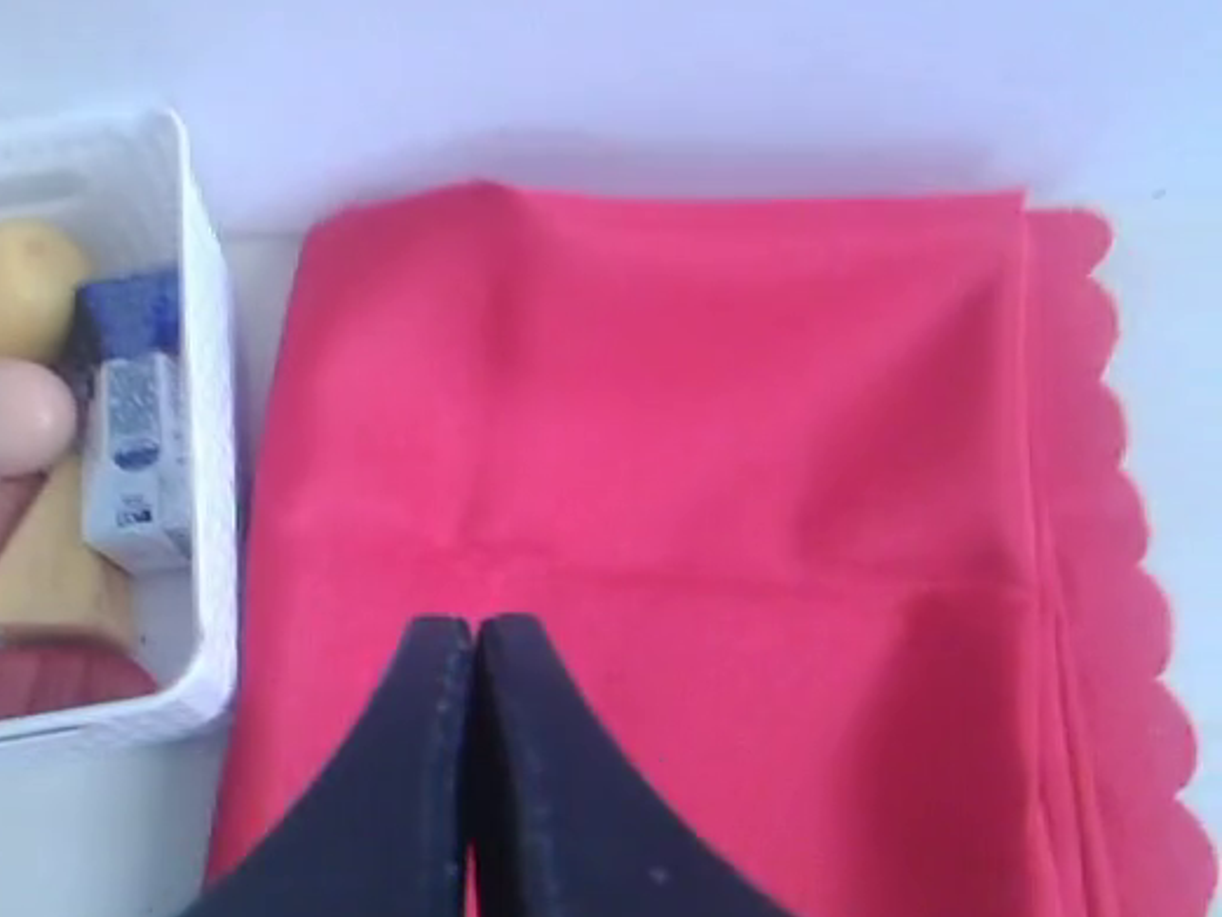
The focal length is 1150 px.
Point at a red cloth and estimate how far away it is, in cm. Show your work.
Pixel: (786, 453)
Edges: (250, 577), (1157, 594)
Size in pixels = sqrt((1157 - 250)^2 + (594 - 577)^2) = 907 px
Real size: about 30.9 cm
Distance from the camera = focal length * real size / size in pixels = 1150 * 30.9 / 907 = 39.2 cm
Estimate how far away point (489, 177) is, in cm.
45.3
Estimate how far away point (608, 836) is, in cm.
7.7
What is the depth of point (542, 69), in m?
0.393
